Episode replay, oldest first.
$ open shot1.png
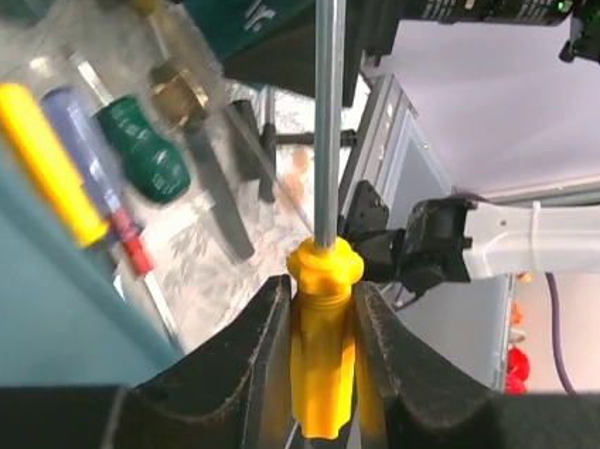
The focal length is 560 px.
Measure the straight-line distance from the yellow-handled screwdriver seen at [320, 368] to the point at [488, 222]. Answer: 43.1 cm
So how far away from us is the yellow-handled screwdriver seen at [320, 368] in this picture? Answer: Close to 13.9 cm.
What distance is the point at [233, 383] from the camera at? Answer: Somewhere near 7.9 cm.
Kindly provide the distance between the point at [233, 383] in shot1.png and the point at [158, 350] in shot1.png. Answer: Roughly 15.6 cm in a straight line.
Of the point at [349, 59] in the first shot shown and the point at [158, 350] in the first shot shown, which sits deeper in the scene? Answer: I think the point at [349, 59] in the first shot shown.
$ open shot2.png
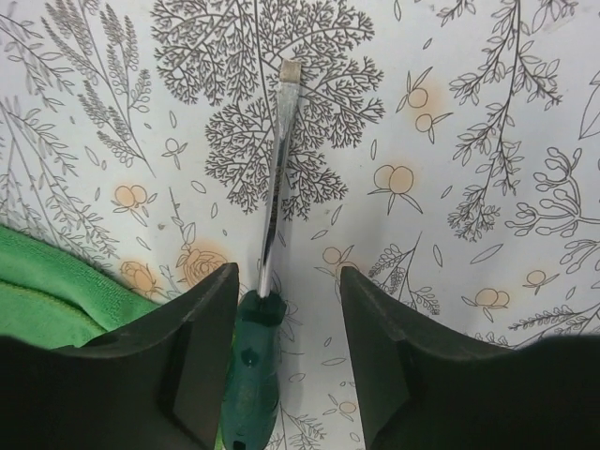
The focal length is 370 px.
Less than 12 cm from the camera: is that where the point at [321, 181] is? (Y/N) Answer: N
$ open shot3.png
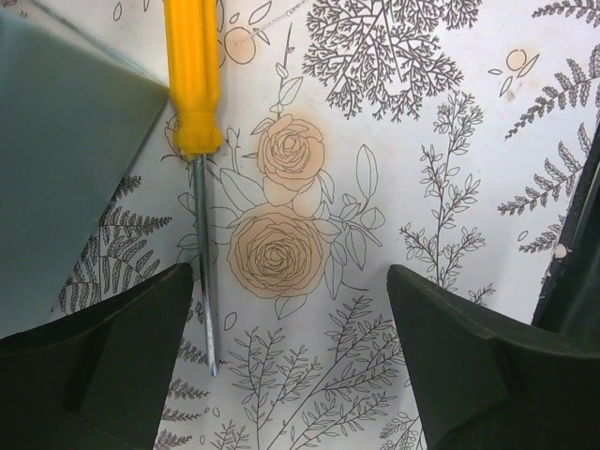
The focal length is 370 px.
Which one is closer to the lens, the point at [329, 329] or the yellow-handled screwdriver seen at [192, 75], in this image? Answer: The yellow-handled screwdriver seen at [192, 75], it seems.
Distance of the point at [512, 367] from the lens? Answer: Roughly 6.5 cm from the viewpoint.
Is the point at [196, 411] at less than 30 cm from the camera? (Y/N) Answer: Y
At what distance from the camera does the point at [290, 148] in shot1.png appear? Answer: Maybe 58.1 cm.
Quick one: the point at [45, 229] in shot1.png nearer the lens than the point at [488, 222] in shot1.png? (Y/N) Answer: Y
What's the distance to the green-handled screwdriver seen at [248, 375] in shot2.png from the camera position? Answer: That's 16.8 cm.
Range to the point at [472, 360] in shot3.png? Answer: It's roughly 8.0 cm from the lens.
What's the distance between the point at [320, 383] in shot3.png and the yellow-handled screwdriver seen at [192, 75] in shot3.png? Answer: About 13.4 cm apart.
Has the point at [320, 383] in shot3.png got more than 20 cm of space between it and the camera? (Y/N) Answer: N
